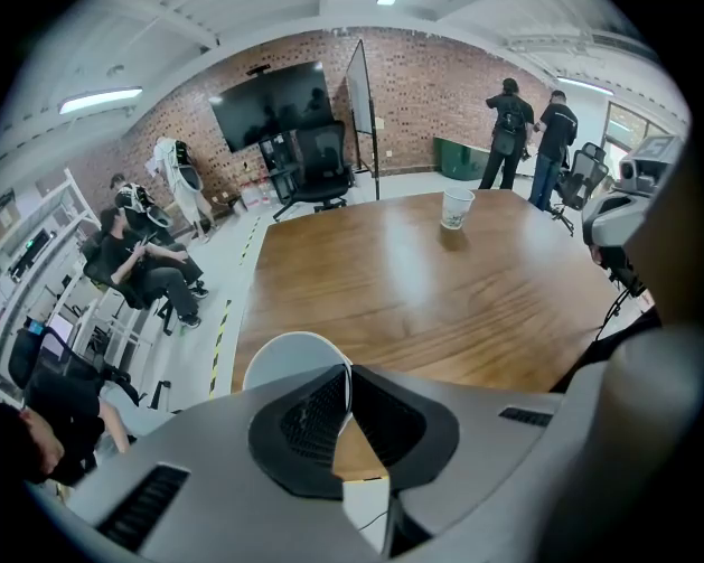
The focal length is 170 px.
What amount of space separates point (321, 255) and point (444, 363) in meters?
0.31

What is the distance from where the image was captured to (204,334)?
42.83 inches

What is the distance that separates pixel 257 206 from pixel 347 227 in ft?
8.09

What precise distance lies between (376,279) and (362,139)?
9.434 feet

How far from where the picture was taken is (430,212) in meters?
0.44

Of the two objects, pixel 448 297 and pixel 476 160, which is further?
pixel 476 160

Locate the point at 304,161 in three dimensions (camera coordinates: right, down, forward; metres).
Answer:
(-0.487, -1.256, 1.508)

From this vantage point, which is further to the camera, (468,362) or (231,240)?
(231,240)

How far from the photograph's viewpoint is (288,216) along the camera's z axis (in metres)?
2.08

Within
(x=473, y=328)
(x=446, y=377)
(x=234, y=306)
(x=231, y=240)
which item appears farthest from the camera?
(x=231, y=240)

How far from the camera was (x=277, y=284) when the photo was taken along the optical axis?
1.101 ft

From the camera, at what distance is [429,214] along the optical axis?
0.43 metres

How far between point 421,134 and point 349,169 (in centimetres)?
201.3

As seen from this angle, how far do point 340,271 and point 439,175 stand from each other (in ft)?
10.75

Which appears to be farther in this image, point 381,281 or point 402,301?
point 381,281

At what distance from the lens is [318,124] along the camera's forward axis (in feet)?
4.21

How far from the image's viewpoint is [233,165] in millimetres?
1753

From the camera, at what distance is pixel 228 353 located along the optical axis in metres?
0.98

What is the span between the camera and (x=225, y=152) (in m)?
1.82

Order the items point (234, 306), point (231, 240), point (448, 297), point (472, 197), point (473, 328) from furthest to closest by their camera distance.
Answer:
point (231, 240) > point (234, 306) > point (472, 197) > point (448, 297) > point (473, 328)

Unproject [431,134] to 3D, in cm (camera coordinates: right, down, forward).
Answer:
(137.2, -248.7, 217.4)

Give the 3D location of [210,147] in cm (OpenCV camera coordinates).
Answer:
(-214.9, -205.5, 167.1)

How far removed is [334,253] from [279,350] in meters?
0.28
